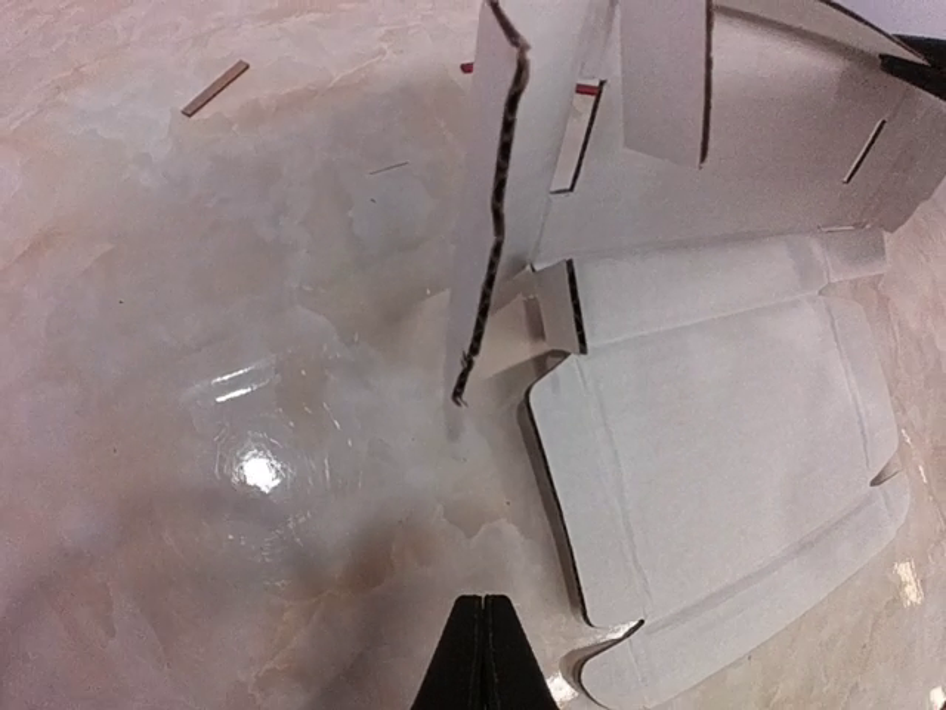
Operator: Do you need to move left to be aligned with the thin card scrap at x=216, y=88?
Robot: Yes
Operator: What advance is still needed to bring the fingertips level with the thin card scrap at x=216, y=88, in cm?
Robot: Approximately 10.9 cm.
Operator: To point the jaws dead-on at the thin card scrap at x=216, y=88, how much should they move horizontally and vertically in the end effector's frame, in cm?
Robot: 8.8 cm to the left and 10.4 cm up.
